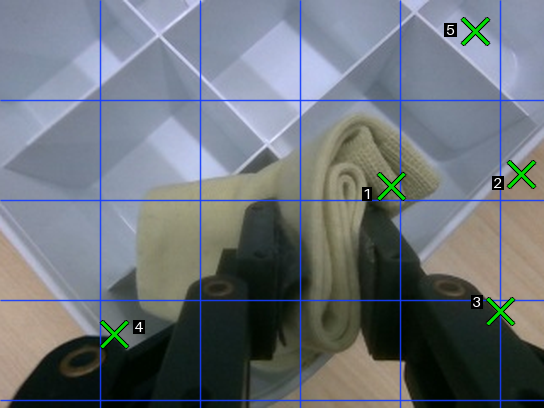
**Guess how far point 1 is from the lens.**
About 9.1 cm.

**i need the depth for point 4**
About 11.2 cm.

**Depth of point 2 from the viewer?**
About 19.3 cm.

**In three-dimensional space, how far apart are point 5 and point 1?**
About 16.9 cm.

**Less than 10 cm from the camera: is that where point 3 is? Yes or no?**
No.

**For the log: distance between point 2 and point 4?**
About 20.4 cm.

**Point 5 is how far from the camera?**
About 20.4 cm.

